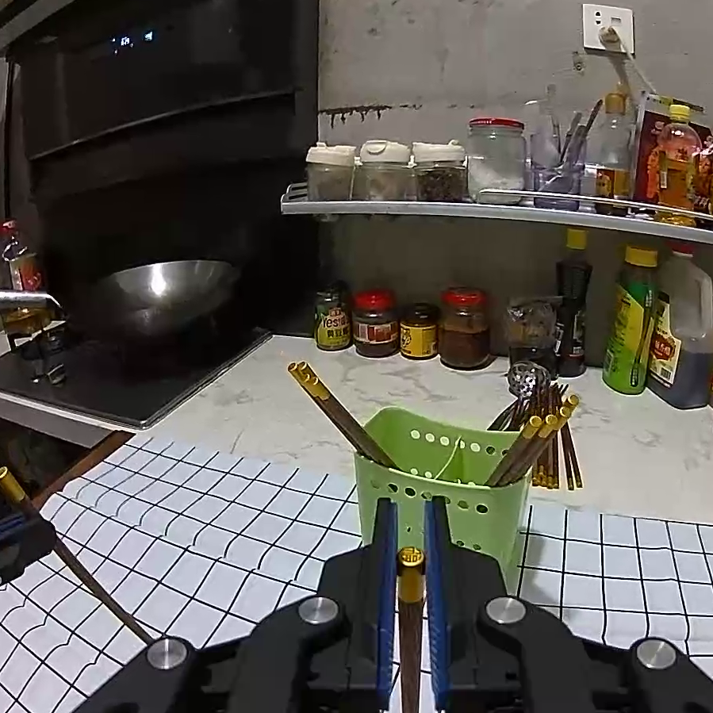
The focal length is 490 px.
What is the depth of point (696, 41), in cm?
55.4
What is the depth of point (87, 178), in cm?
92.5
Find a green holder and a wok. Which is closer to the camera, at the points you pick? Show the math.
Green holder: pixel (439, 458), depth ≈ 44.4 cm
Wok: pixel (113, 319), depth ≈ 73.0 cm
Comparison: 44.4 < 73.0
Closer to the camera: green holder
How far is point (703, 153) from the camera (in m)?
0.597
